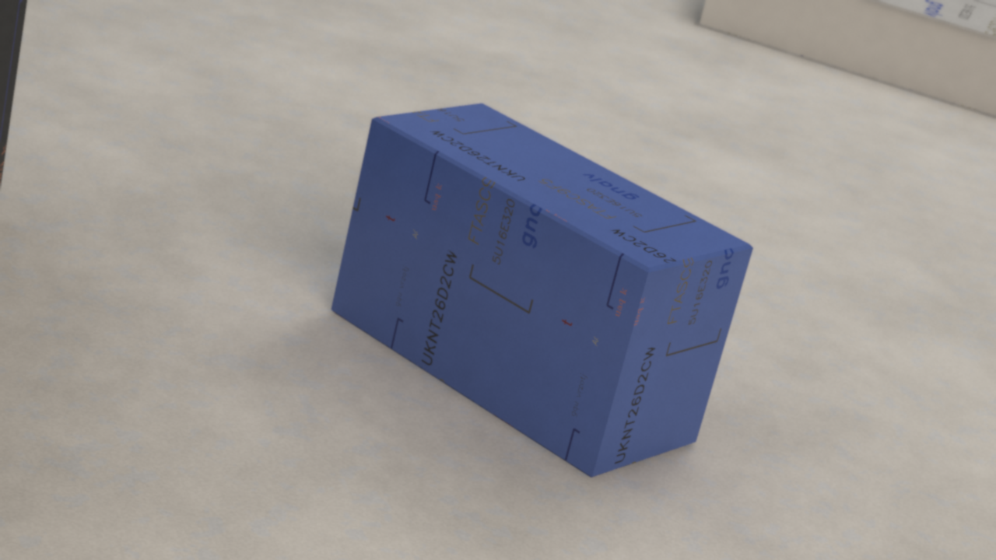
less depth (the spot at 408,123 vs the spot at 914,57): the spot at 408,123
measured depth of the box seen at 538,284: 502 millimetres
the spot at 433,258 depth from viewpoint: 524 millimetres
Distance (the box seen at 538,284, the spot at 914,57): 408 millimetres
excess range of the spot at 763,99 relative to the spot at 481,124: 271 millimetres
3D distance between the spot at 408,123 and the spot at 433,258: 35 millimetres
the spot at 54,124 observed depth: 629 millimetres
